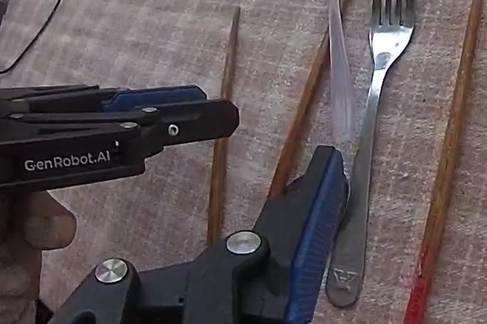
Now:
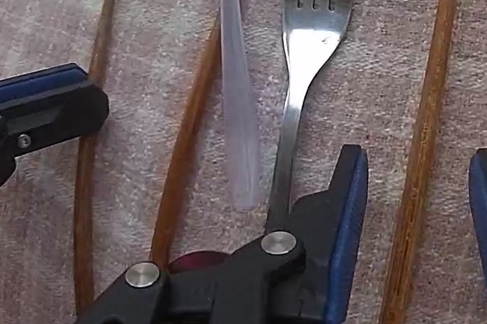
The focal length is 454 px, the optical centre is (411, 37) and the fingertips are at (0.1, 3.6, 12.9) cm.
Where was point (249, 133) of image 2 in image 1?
[347, 102]
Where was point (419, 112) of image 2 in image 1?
[456, 83]
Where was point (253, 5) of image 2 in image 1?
[349, 25]
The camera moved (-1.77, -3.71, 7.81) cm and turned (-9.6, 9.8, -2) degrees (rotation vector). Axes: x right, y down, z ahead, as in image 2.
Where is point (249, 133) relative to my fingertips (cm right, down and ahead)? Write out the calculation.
Same point in image 1: (347, 102)
Lens distortion: large, but it has little effect on this depth
With the camera's turn undone = (347, 102) rotated by (9.6, -9.8, 2) degrees = (265, 23)
Shift in y = 23 - 133 = -110 px
Pixels from centre = 23 - 37 = -14 px
Depth = (focal length · move down - pixels from centre · move ahead) / shift = (454 · (-3.71) - (-14) · 7.81) / (-110) = (-1684.34 - (-109.34)) / (-110) = -1575 / (-110) = 14.3 cm
Right of the camera ≈ -5.4 cm
Down from the camera ≈ 3.2 cm
Offset = (right, down, depth) - fingertips = (-5.4, 3.2, 14.3) - (0.1, 3.6, 12.9) = (-5.5, -0.4, 1.4) cm
Is that point where the fingertips would close? no
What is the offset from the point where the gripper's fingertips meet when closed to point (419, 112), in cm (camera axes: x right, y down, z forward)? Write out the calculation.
Same point in image 1: (456, 83)
Lens distortion: small
With the camera's turn undone = (456, 83) rotated by (9.6, -9.8, 2) degrees = (378, 7)
Shift in y = 7 - 112 = -105 px
Pixels from centre = 7 - 37 = -30 px
Depth = (focal length · move down - pixels from centre · move ahead) / shift = (454 · (-3.71) - (-30) · 7.81) / (-105) = (-1684.34 - (-234.3)) / (-105) = -1450.04 / (-105) = 13.8 cm
Right of the camera = (x - centre x) · depth / focal length = (419 - 411) · 13.8 / 454 = 0.2 cm
Down from the camera = (y - centre y) · depth / focal length = (112 - 37) · 13.8 / 454 = 2.3 cm
Offset = (right, down, depth) - fingertips = (0.2, 2.3, 13.8) - (0.1, 3.6, 12.9) = (0.1, -1.3, 0.9) cm
Is that point where the fingertips would close? maybe
